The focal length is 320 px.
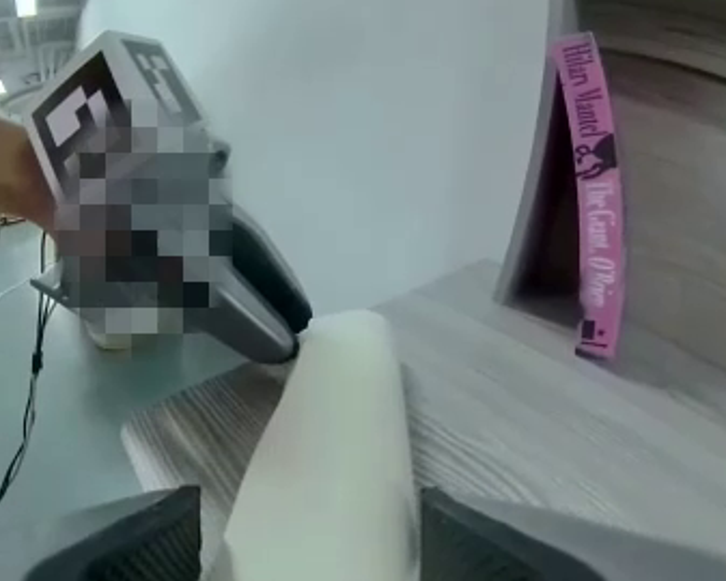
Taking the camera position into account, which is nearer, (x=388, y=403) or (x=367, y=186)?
(x=388, y=403)

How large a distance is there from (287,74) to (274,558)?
0.776 meters

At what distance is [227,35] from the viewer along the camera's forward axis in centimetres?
71.7

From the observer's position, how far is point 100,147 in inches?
4.27

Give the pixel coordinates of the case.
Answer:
(326,468)

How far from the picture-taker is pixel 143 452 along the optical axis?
128mm

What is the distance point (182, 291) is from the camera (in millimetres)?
148

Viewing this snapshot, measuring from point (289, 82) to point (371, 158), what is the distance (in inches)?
10.84

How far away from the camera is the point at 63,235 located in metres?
0.121

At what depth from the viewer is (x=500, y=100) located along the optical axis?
0.391 metres

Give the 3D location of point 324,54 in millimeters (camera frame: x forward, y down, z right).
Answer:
(548, -442, -57)

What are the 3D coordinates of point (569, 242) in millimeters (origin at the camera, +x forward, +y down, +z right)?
(353, -59, 236)

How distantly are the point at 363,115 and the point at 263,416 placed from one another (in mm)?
527

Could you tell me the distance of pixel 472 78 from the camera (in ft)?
1.326

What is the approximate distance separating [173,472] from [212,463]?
20mm

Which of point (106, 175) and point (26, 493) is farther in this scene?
point (26, 493)

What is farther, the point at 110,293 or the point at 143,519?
the point at 110,293

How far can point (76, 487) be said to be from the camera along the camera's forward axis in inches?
17.12
